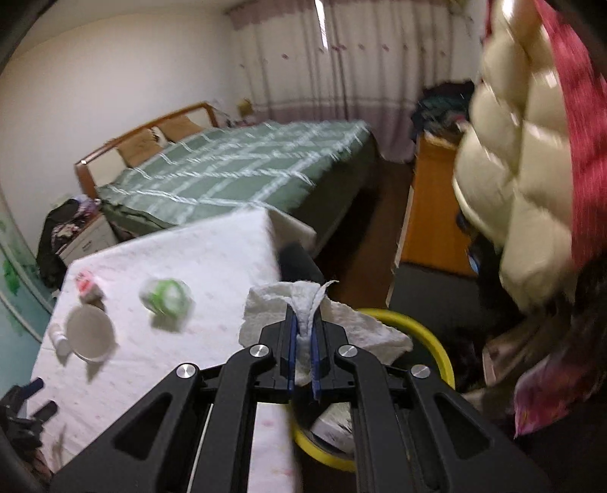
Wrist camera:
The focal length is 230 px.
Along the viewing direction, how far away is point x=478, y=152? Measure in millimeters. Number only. 248
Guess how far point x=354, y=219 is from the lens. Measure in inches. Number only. 71.5
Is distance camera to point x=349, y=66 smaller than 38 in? no
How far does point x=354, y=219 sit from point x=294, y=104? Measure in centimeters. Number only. 198.8
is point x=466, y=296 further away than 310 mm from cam yes
